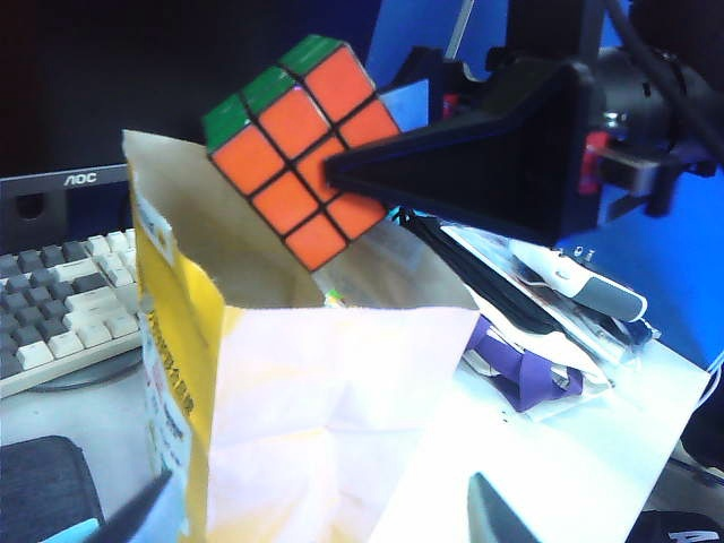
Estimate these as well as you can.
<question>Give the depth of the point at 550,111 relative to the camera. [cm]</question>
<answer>Roughly 17.5 cm.</answer>
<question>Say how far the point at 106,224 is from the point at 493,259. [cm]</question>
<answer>I'd say 49.9 cm.</answer>
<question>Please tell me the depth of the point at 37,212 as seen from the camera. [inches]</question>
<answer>Depth: 19.4 in.</answer>
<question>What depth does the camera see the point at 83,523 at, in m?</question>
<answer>That's 0.323 m.</answer>
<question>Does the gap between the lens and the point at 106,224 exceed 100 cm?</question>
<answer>no</answer>
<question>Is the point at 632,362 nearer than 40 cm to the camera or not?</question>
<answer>no</answer>
